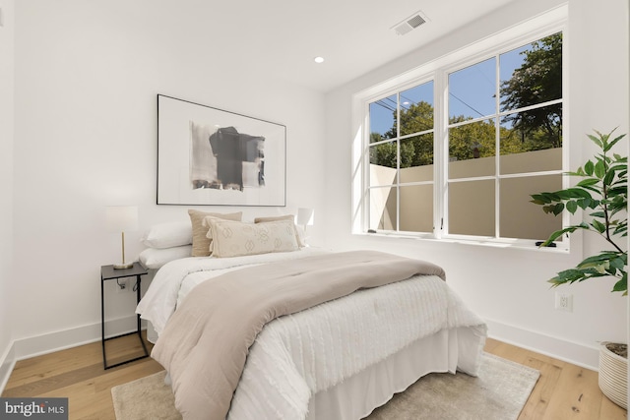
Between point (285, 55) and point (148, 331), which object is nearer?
point (148, 331)

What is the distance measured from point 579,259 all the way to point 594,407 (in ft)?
3.00

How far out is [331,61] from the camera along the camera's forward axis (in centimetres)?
319

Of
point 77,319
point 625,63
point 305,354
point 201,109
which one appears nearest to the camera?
point 305,354

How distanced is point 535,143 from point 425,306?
1.79 m

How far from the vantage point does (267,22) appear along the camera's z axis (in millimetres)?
2506

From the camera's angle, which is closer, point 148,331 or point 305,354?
point 305,354

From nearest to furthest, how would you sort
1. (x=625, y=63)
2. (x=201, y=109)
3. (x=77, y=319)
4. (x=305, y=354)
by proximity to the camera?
(x=305, y=354)
(x=625, y=63)
(x=77, y=319)
(x=201, y=109)

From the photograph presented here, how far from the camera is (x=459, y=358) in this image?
188 cm

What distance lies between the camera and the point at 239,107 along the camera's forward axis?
3.20 metres

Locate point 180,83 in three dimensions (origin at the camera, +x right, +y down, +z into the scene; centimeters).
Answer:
(-129, -122, 279)

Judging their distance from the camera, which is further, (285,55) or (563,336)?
(285,55)

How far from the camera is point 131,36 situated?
2.51m

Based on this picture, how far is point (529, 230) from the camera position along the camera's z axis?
7.99ft

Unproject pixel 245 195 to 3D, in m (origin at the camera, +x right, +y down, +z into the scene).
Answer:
(-0.77, -0.16, 3.21)

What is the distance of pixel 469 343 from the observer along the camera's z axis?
6.09 ft

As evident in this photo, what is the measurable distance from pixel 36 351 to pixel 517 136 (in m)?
4.17

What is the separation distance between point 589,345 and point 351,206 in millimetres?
2428

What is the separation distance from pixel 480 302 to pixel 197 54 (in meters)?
3.54

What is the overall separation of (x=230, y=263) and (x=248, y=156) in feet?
5.03

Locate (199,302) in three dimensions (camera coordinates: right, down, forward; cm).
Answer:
(-57, 45, 142)

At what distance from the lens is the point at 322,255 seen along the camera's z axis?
2.17 meters

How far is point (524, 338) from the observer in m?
2.28
